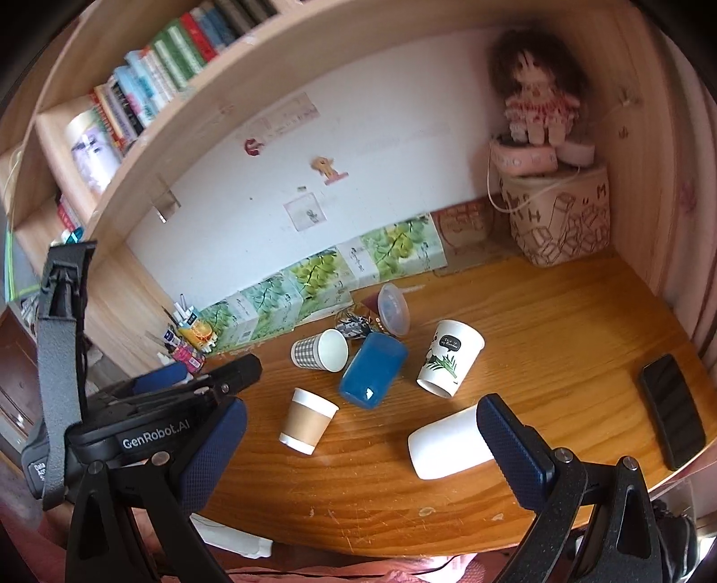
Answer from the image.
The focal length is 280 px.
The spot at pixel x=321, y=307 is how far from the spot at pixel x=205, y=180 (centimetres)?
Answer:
Estimated: 40.3 cm.
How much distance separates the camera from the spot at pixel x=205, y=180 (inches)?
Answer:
The camera is 19.0 in from the spot at pixel x=205, y=180.
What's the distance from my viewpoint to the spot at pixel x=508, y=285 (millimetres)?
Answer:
About 430 mm.
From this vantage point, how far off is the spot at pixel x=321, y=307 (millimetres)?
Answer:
628 mm or so.
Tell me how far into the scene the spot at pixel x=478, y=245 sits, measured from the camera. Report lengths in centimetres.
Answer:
54.0 cm, roughly.
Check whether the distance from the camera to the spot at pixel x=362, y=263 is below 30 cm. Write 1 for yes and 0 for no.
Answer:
0
